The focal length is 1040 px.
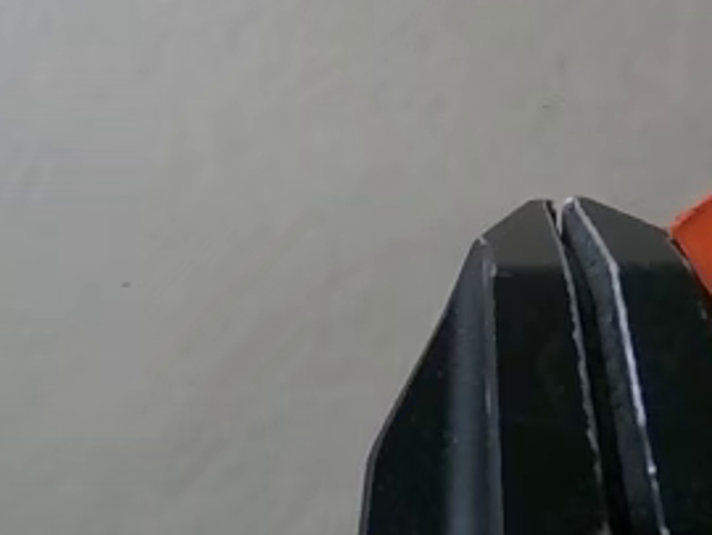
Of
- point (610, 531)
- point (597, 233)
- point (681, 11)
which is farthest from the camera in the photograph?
point (681, 11)

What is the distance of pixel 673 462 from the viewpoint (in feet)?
0.202

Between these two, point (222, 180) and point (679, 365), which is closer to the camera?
point (679, 365)

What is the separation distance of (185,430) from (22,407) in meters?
0.020

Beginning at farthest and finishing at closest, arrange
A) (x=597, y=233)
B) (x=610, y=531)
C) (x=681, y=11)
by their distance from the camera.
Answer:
1. (x=681, y=11)
2. (x=597, y=233)
3. (x=610, y=531)

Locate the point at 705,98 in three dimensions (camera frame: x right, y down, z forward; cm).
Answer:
(3.6, -1.7, 10.3)

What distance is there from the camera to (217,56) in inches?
5.08

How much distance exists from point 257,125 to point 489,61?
28mm

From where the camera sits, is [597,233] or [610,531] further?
[597,233]

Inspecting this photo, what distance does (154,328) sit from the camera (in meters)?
0.117

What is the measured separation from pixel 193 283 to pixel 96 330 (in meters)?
0.012

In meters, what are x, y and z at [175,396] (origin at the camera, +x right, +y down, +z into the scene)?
(-0.019, 0.013, 0.113)

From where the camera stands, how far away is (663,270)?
7.5 centimetres

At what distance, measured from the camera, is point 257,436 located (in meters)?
0.108

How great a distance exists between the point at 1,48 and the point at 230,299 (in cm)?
5.4

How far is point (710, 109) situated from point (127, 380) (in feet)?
0.223

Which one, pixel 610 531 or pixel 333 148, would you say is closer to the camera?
pixel 610 531

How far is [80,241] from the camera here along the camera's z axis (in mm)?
125

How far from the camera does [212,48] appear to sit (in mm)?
130

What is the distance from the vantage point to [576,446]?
6.3cm

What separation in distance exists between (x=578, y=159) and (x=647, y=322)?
0.133ft

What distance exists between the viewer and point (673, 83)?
10.6cm

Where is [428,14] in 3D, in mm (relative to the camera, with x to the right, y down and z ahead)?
(9, -30, 121)
